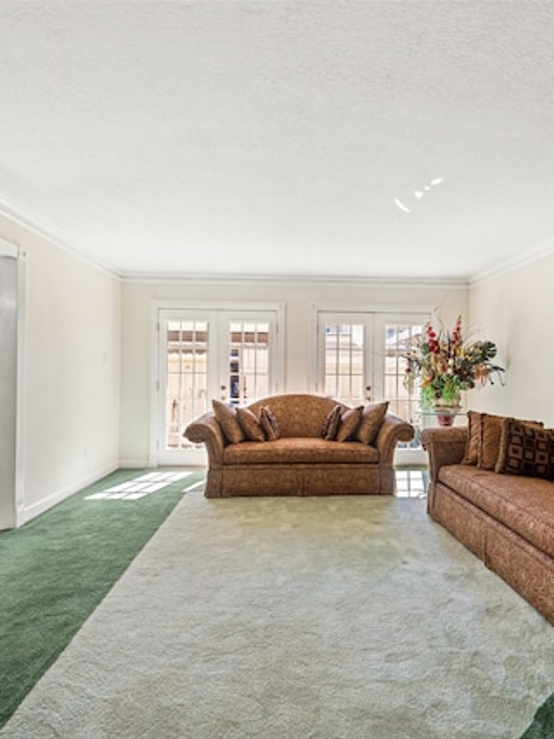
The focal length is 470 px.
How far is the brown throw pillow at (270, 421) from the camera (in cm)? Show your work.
Edge pixels: (263, 406), (274, 440)
Physical size ≈ 39.9 cm
Apparent size = √((274 − 263)² + (440 − 406)²) = 36 px
Depth = focal length × physical size / apparent size = 470 × 39.9 / 36 = 520.9 cm
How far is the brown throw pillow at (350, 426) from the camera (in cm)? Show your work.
Edge pixels: (354, 407), (344, 442)
Physical size ≈ 38.8 cm
Apparent size = √((354 − 344)² + (442 − 407)²) = 36 px
Depth = focal length × physical size / apparent size = 470 × 38.8 / 36 = 506.6 cm
